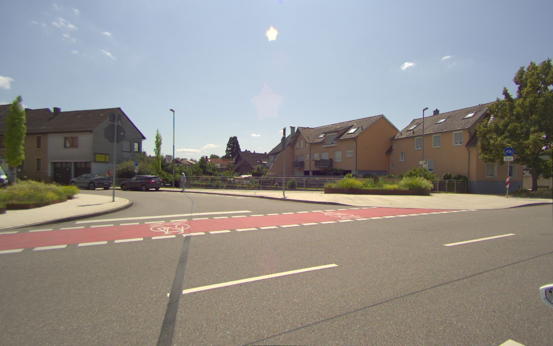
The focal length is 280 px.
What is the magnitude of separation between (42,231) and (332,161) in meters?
39.8

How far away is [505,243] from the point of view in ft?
20.6

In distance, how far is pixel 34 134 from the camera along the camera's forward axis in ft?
120

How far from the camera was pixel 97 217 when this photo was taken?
9001 mm

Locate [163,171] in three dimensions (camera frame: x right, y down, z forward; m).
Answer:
(-15.13, -0.46, 37.20)

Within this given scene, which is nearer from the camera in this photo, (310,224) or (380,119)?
(310,224)

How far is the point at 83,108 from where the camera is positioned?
127 feet

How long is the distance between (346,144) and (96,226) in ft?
123

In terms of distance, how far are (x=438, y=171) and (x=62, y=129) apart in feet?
149

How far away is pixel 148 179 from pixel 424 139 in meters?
32.0

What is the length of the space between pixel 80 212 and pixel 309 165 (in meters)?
41.0

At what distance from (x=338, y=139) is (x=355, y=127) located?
3.04 m

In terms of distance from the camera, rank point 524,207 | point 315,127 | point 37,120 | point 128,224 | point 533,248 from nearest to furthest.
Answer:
point 533,248 → point 128,224 → point 524,207 → point 37,120 → point 315,127

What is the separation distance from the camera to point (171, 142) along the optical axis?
101ft

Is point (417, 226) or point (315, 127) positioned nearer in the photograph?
point (417, 226)

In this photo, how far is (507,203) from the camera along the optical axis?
14.4 m

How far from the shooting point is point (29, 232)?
6715 millimetres

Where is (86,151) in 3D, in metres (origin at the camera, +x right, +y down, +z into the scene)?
(-22.96, -2.71, 33.92)

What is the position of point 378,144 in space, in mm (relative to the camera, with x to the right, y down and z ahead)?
(14429, -4244, 41026)

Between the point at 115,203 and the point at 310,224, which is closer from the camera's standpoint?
the point at 310,224

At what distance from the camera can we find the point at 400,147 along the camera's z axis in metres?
38.9

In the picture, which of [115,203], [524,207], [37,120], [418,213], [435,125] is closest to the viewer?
[418,213]

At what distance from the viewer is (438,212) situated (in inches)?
425
